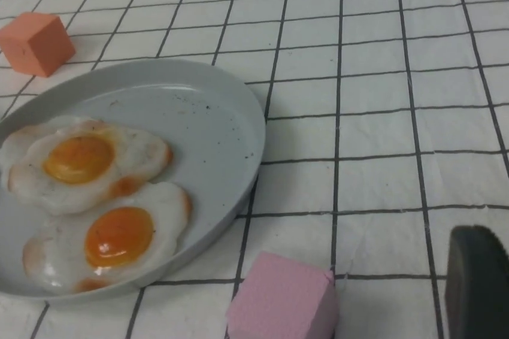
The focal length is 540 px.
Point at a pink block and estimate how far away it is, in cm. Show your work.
Pixel: (281, 299)
Endpoints: (235, 296), (336, 296)
Size in pixels = 336 − 235 = 101 px
Physical size ≈ 4.3 cm
Depth = focal length × physical size / size in pixels = 540 × 4.3 / 101 = 23.0 cm
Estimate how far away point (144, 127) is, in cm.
35.9
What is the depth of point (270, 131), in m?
0.344
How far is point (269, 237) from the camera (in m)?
0.284
